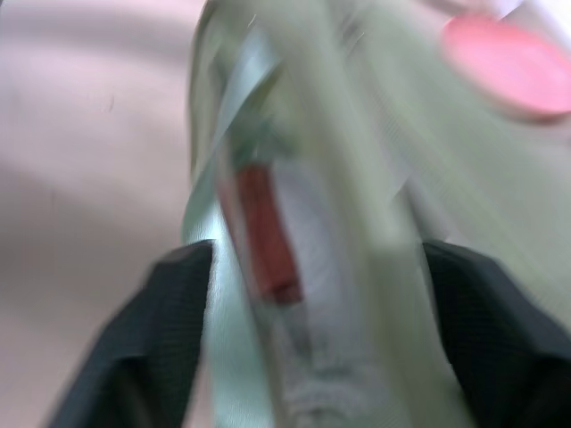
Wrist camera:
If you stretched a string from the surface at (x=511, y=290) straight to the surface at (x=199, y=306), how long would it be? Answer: Approx. 0.068 m.
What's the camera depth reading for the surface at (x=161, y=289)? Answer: Approx. 0.071 m.
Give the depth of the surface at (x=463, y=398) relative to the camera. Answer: Approx. 0.075 m.
